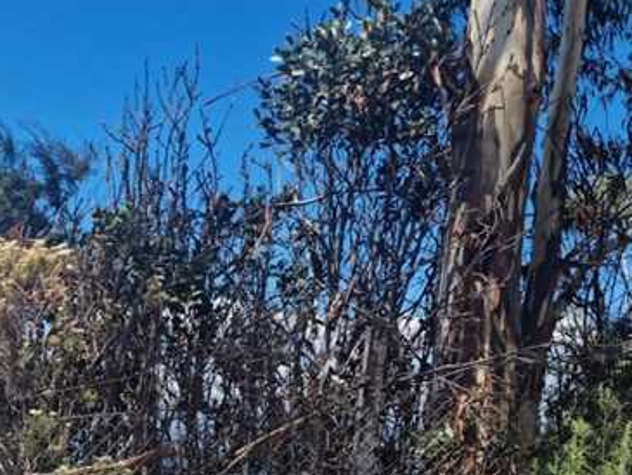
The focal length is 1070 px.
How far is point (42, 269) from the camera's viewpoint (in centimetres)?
490

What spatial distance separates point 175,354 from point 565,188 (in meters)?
3.66

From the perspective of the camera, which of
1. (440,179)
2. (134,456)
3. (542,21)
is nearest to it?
(134,456)

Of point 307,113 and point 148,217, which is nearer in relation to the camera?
point 148,217

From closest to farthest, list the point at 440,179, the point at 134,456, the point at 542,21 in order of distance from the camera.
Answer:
1. the point at 134,456
2. the point at 440,179
3. the point at 542,21

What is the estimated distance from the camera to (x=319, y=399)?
5.05m

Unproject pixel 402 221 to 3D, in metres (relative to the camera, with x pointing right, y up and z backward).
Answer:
(0.48, 0.09, -6.02)

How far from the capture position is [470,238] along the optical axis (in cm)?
651

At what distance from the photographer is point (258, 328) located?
5200 millimetres

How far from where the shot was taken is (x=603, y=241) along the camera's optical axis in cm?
700

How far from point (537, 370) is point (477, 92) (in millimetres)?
1979

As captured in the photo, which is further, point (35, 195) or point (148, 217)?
point (35, 195)

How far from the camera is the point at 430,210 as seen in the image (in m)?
6.17

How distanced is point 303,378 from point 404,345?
0.73 m

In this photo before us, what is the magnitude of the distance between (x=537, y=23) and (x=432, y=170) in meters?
1.75

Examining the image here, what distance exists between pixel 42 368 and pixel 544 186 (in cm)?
402

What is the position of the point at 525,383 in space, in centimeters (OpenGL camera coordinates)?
(117, -82, -609)

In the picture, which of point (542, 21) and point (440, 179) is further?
point (542, 21)

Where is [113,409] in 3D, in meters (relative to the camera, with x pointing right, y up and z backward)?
(-0.95, -0.81, -4.93)

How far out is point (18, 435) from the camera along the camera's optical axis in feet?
14.7

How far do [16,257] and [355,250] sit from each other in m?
1.84

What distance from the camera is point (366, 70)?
671cm

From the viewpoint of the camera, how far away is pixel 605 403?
4951 mm
